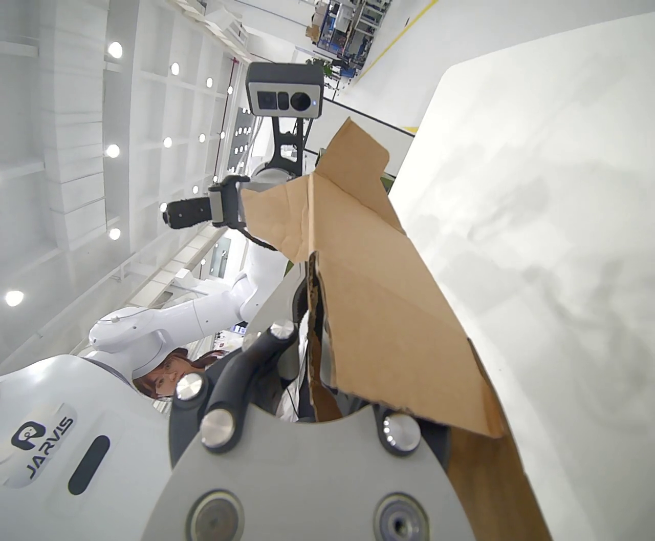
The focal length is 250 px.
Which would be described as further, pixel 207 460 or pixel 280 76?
pixel 280 76

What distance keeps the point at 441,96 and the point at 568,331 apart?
460 millimetres

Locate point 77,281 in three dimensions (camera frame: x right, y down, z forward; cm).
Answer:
(-428.2, 43.3, 393.7)

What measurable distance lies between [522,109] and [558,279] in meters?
0.21

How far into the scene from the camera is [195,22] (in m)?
4.37

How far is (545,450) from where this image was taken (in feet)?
0.55

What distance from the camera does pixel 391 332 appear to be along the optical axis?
0.271ft

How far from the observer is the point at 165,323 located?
0.50 metres

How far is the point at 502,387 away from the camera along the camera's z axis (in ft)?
0.72

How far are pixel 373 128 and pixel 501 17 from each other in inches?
32.61

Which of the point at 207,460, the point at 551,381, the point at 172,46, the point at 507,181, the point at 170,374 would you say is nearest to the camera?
the point at 207,460

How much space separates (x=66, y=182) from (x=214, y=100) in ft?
12.78

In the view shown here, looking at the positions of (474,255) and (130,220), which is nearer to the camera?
(474,255)

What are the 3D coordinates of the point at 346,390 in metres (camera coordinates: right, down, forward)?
(0.006, 0.034, 0.060)

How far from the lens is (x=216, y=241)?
253.50 inches

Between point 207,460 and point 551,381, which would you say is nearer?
point 207,460

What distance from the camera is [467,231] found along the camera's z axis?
1.050ft

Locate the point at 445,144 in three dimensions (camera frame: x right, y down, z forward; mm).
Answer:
(212, -193, 408)

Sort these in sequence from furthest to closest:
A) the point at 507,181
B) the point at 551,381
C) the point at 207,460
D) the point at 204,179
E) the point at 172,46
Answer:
the point at 204,179 > the point at 172,46 > the point at 507,181 > the point at 551,381 > the point at 207,460

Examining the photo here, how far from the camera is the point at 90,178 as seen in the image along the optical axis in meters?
3.85

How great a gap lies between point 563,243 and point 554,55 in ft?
0.73

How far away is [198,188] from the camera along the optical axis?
6466 mm

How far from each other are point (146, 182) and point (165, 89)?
182.9cm
